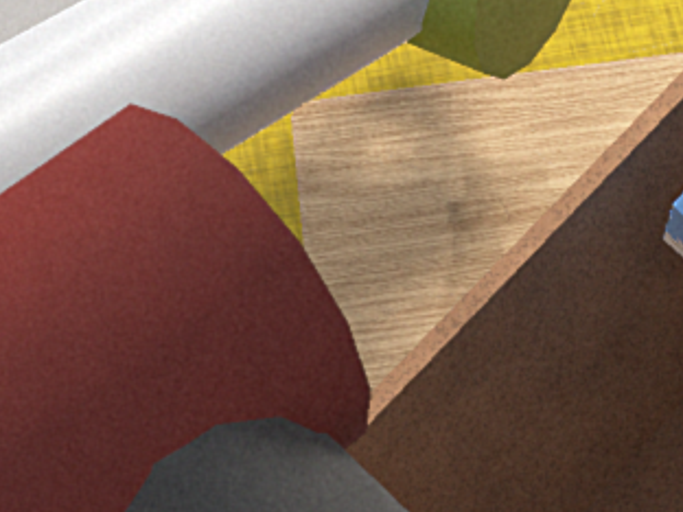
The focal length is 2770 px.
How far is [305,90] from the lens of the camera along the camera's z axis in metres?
1.15

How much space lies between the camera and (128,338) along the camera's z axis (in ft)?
2.22

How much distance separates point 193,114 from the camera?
1094 mm

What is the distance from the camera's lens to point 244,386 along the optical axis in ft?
2.26

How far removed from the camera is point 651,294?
4.087 feet

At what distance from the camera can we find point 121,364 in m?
0.68
